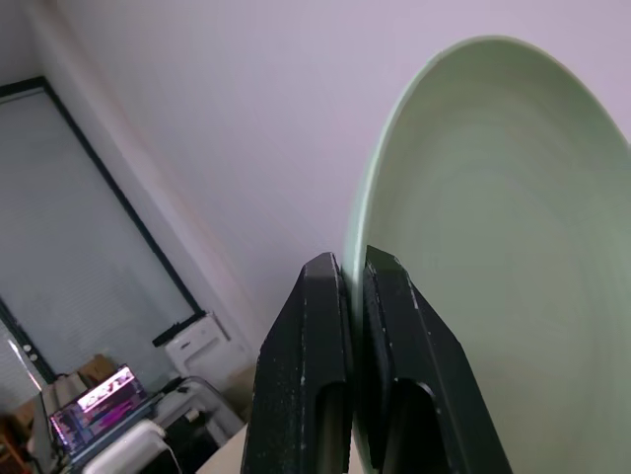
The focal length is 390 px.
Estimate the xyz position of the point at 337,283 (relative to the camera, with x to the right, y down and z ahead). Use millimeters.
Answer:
(5, 9, 74)

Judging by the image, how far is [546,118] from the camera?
0.162 metres

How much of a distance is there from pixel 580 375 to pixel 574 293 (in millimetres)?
33

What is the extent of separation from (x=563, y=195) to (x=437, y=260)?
0.088 meters

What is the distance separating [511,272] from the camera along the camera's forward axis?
0.147m

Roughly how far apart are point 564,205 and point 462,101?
0.078 metres

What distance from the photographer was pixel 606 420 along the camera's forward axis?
14.9 cm

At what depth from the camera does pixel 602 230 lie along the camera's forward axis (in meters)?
0.176

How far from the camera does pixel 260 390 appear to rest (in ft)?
0.198

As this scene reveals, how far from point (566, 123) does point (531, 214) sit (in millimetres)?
44

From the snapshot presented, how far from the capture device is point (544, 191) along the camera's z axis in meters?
0.166

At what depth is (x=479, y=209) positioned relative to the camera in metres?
0.142

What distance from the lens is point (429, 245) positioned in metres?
0.126

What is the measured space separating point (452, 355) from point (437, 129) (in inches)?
3.42

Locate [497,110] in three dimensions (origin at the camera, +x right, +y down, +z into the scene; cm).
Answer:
(7.1, -4.9, 14.7)

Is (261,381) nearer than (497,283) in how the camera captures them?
Yes

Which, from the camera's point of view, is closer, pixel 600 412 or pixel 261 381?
pixel 261 381

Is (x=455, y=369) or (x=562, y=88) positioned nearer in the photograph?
(x=455, y=369)

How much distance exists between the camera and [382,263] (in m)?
0.081

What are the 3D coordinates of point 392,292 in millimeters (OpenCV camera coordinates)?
(15, 10, 72)

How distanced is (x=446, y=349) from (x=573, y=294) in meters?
0.134
